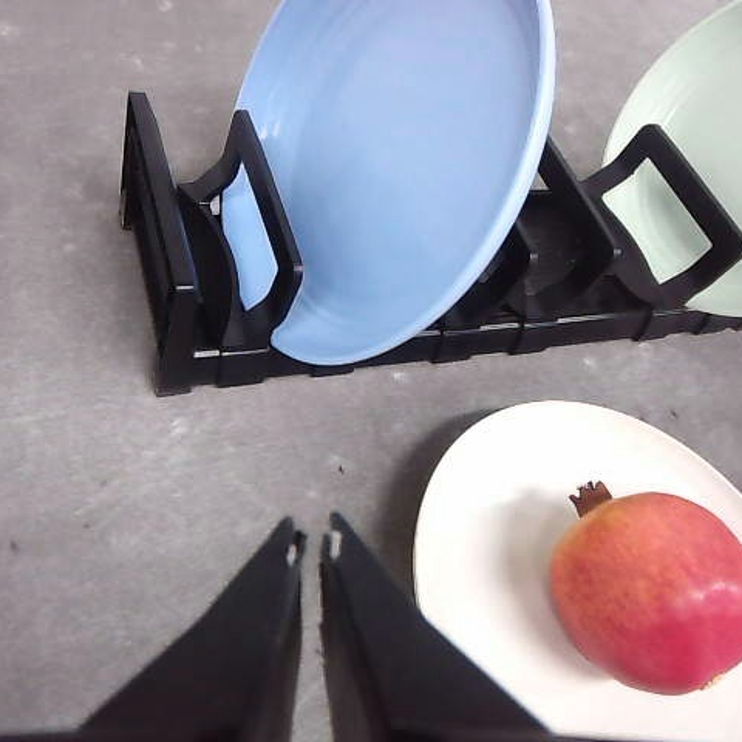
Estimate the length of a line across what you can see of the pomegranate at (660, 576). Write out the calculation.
True size ≈ 7.6 cm
Edges: (626, 684), (685, 500)
Size in pixels = √((685 - 626)² + (684 - 500)²) = 193 px
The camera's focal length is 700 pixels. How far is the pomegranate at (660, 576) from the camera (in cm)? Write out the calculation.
Distance = focal length · true size / size in pixels = 700 · 7.6 / 193 = 27.6 cm
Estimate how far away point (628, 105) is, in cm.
47.7
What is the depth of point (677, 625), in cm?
25.7
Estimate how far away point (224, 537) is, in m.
0.309
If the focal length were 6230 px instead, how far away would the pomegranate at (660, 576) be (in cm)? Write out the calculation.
Distance = focal length · true size / size in pixels = 6230 · 7.6 / 193 = 245.3 cm
